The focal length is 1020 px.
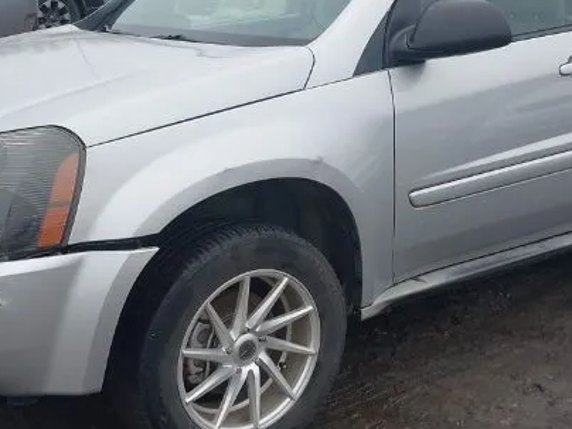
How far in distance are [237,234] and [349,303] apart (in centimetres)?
67

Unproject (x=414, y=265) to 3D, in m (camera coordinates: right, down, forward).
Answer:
(0.44, 0.18, 3.54)

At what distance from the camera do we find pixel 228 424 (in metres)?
3.15

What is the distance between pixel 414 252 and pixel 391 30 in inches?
29.9

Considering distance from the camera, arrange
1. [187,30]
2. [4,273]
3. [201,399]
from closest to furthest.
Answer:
[4,273], [201,399], [187,30]

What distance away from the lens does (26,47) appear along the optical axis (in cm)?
376

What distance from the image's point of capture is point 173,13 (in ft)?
13.4

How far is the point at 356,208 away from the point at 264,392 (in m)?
0.65

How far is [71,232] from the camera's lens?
8.93 feet

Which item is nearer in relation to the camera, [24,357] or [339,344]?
[24,357]

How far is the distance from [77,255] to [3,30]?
651 centimetres

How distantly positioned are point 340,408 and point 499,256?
0.83 meters

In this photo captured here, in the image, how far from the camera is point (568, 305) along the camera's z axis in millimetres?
4550

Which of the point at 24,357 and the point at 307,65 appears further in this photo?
the point at 307,65

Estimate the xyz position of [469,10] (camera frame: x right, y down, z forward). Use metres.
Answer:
(0.60, -0.66, 3.31)

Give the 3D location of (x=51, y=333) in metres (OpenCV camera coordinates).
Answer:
(-0.62, 0.32, 2.72)

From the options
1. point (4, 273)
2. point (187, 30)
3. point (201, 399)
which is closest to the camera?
point (4, 273)

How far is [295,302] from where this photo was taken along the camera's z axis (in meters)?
3.21

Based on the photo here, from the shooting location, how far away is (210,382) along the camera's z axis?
3.04 meters

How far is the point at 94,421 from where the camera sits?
3.51 metres

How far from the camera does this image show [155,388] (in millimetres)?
2874

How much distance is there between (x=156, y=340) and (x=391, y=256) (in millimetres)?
954
